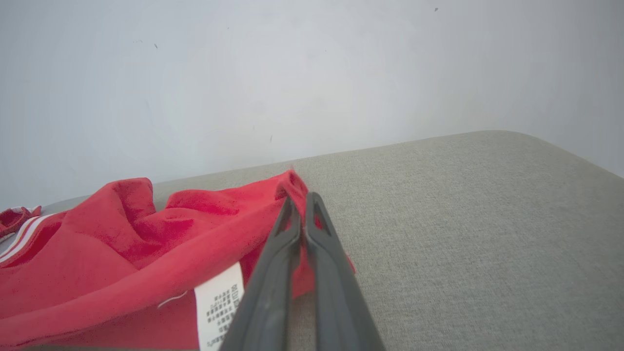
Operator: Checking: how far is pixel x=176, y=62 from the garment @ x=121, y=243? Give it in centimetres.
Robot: Around 44.9 cm.
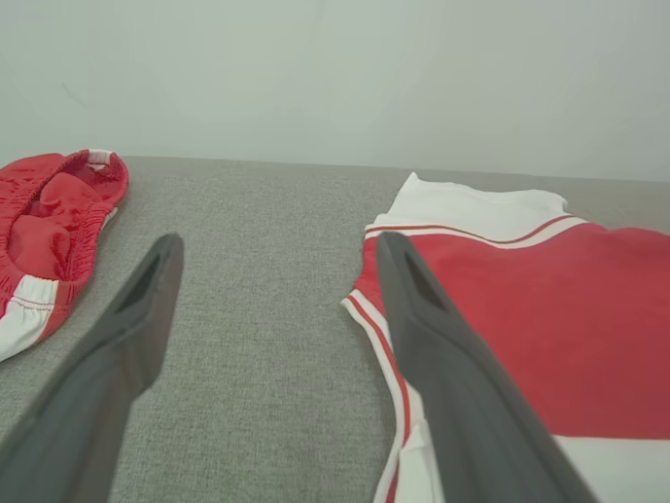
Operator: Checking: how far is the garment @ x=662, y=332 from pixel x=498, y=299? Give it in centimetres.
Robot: Around 9.0 cm.
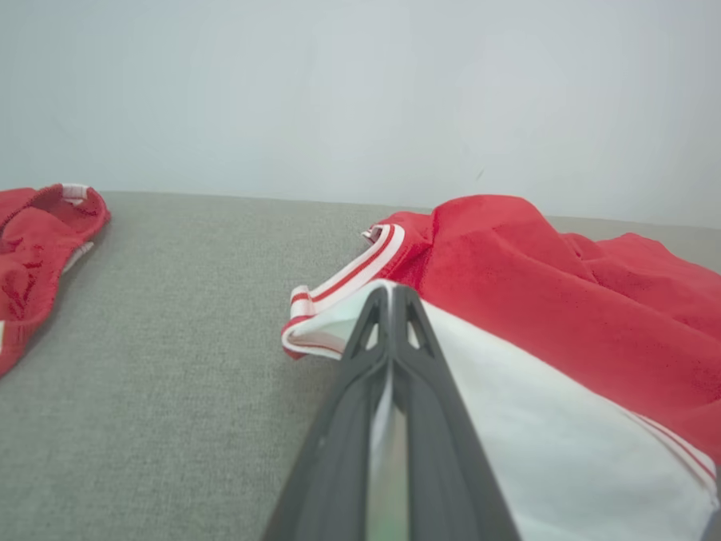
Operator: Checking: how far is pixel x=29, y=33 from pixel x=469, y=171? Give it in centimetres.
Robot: Around 61.1 cm.
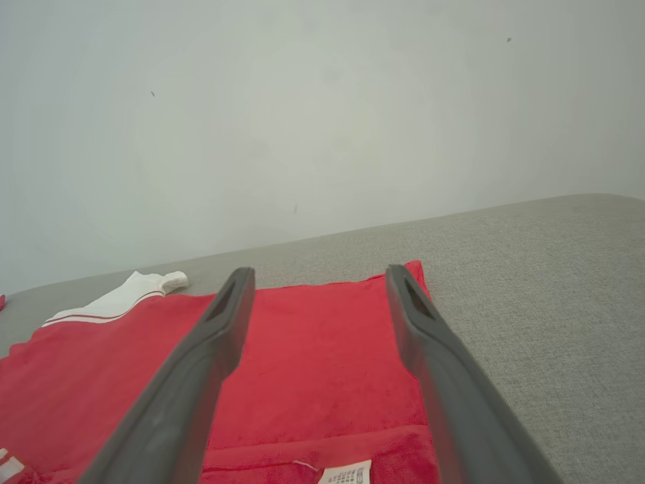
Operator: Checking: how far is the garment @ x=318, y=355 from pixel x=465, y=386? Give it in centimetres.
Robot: Around 18.9 cm.
